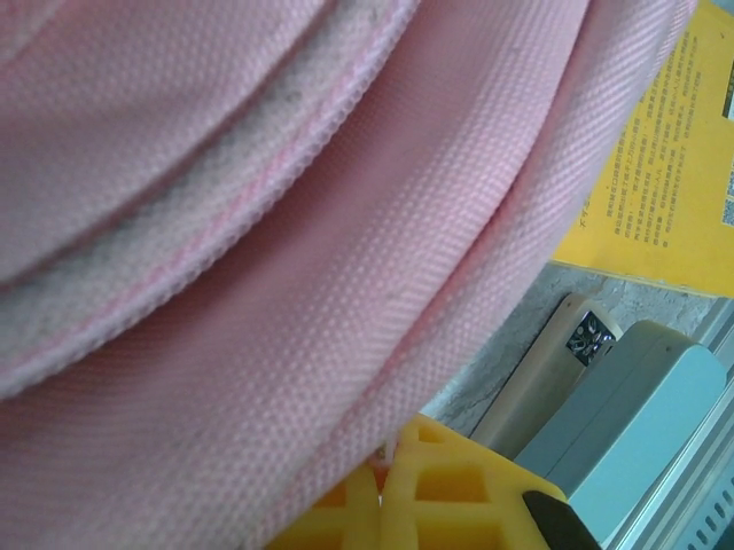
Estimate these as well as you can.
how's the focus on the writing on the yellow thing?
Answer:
a bit soft and blurry
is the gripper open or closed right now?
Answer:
hard to tell, mostly hidden
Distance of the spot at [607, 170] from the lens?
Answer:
Approx. 20.5 cm
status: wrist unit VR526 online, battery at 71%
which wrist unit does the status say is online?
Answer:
the wrist unit online is VR526.
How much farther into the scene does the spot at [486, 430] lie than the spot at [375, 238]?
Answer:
Approx. 15.6 cm
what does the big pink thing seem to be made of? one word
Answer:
fabric
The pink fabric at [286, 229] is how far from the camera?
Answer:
Approx. 5.9 cm
